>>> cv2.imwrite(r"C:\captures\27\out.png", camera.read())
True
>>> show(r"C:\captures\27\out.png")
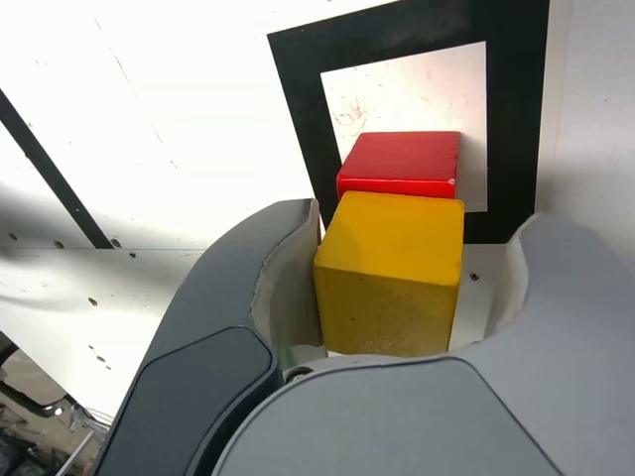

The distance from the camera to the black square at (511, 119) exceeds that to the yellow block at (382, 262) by 3.7 centimeters.
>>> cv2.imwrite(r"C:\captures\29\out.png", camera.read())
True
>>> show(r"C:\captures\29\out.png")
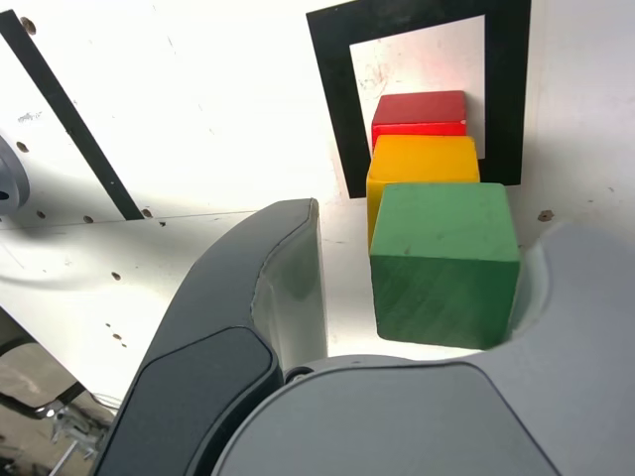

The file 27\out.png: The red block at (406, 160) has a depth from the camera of 14.0 centimeters.
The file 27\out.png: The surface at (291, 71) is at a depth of 15.9 centimeters.
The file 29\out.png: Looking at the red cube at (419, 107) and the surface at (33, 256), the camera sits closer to the red cube at (419, 107).
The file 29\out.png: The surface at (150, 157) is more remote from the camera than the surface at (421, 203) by 14.8 centimeters.
